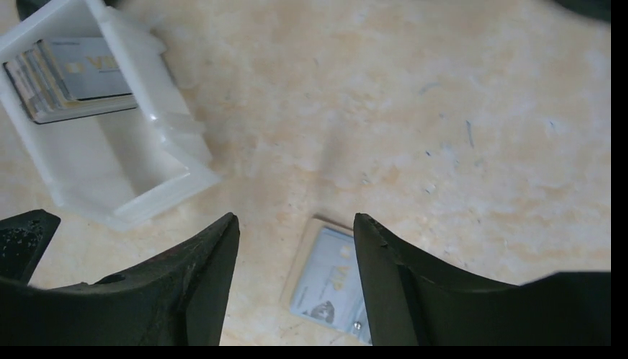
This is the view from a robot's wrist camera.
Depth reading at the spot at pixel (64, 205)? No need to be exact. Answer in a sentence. The camera is 26 cm from the spot at pixel (64, 205).
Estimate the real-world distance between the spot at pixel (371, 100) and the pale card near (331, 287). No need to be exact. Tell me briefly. Straight line: 18 cm.
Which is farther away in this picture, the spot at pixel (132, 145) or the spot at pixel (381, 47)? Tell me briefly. the spot at pixel (132, 145)
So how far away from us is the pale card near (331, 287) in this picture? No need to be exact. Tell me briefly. About 30 cm from the camera.
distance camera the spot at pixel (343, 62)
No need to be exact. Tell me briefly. 28 cm, roughly.
